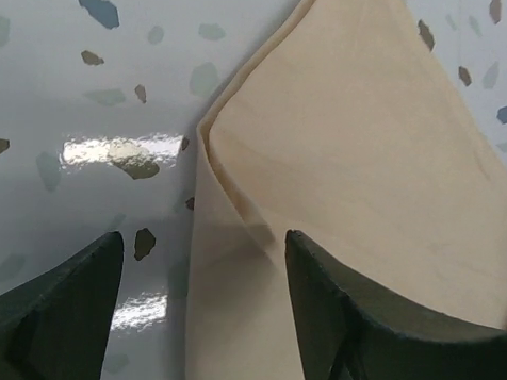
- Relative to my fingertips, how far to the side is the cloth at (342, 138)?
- right by 6.5cm
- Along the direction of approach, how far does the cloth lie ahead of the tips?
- 6.5cm
